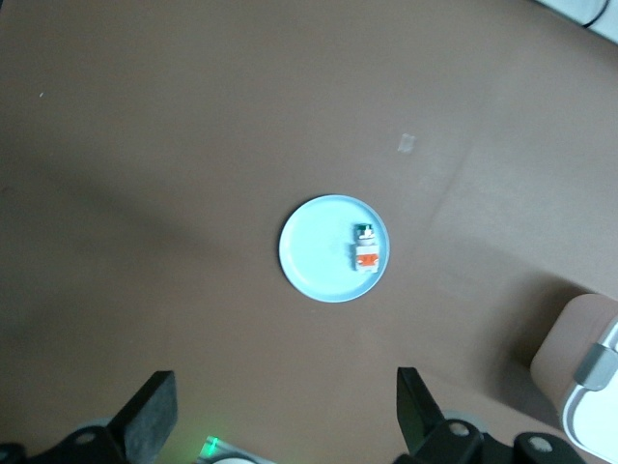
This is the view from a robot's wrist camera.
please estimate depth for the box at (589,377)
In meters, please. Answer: It's roughly 0.518 m from the lens.
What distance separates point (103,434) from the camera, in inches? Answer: Somewhere near 4.2 in.
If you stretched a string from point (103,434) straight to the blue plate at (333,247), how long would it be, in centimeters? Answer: Best guess: 54.9 cm.
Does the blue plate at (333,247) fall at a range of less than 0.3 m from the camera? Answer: No
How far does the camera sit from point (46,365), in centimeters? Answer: Roughly 69.1 cm from the viewpoint.
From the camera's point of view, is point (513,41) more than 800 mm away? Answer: No
